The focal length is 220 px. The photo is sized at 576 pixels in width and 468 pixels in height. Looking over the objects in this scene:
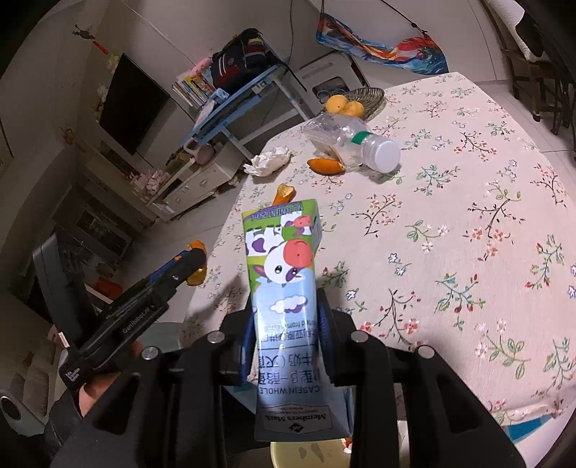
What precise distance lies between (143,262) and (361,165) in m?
3.094

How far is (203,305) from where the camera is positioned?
292 millimetres

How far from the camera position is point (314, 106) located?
3.651 feet

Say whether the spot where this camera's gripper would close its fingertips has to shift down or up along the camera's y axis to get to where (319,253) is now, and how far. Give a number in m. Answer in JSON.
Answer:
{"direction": "up", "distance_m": 0.024}

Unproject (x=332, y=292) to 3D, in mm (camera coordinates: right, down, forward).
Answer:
(39, 45, 188)

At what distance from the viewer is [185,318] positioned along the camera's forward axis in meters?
0.300

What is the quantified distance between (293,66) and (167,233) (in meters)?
2.240

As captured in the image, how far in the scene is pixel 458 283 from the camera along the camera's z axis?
12.0 cm

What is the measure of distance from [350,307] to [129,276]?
3764 mm

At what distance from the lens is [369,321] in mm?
150

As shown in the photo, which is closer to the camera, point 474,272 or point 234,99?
point 474,272

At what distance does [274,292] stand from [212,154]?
172.6cm

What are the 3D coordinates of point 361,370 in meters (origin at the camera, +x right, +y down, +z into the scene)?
(0.024, 0.042, 0.061)

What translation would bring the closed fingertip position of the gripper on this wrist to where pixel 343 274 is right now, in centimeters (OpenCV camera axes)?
(4.8, -0.7, 6.2)

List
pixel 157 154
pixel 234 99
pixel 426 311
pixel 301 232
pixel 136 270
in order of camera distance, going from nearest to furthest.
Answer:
pixel 301 232 → pixel 426 311 → pixel 234 99 → pixel 157 154 → pixel 136 270

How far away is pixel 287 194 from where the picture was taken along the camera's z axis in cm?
30.4

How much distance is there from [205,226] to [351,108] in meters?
1.563

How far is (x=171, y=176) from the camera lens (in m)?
1.867

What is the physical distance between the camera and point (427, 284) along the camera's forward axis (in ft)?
0.448

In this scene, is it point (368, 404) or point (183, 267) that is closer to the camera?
point (368, 404)

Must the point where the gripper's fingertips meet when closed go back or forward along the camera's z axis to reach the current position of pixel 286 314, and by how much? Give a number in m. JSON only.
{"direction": "back", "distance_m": 0.038}

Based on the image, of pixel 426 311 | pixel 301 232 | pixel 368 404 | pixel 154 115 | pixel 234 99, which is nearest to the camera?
pixel 368 404

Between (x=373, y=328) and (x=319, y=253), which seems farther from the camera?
(x=319, y=253)

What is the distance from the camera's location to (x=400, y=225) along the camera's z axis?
180 millimetres

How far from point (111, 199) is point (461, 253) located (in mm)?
4959

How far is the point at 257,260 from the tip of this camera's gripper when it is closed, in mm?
41

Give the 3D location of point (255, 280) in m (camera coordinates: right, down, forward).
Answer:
(-0.015, 0.018, 0.100)
